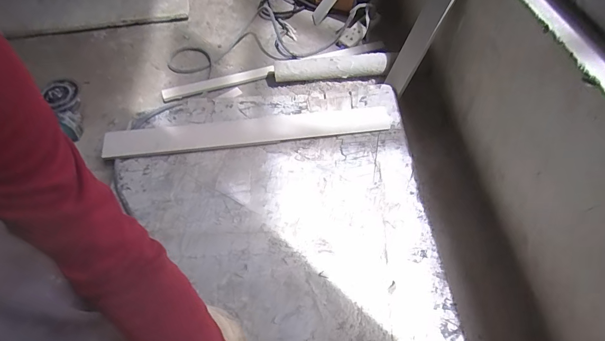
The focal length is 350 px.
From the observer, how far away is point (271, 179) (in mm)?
698

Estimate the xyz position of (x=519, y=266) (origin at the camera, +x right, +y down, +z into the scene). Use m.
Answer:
(0.341, 0.151, 0.553)

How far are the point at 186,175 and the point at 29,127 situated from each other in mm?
492

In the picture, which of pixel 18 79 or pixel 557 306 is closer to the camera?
pixel 18 79

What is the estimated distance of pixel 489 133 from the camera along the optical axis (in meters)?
0.63

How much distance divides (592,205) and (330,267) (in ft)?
1.21

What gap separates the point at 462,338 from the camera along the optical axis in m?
0.52

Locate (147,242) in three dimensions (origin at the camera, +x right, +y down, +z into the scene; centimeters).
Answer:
(-16.0, 7.5, 36.3)

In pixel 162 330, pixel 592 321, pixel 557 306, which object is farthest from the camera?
pixel 557 306

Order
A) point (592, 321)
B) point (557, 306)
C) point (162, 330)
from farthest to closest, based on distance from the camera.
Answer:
1. point (557, 306)
2. point (592, 321)
3. point (162, 330)

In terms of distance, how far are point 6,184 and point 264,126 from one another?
21.22 inches

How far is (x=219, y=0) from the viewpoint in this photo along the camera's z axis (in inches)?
42.36

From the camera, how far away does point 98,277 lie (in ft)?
1.00

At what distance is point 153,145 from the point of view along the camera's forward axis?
2.354ft

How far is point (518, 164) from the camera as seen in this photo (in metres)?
0.56

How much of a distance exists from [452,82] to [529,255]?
1.287 feet

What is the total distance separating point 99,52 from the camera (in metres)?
0.97

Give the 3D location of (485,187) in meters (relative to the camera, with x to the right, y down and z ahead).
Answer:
(0.327, 0.030, 0.628)

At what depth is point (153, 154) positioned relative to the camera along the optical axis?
0.73 m

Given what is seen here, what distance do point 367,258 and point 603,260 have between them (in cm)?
31.1

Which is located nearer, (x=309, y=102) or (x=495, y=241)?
(x=495, y=241)

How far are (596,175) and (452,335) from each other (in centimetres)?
29.3

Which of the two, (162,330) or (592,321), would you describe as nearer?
(162,330)
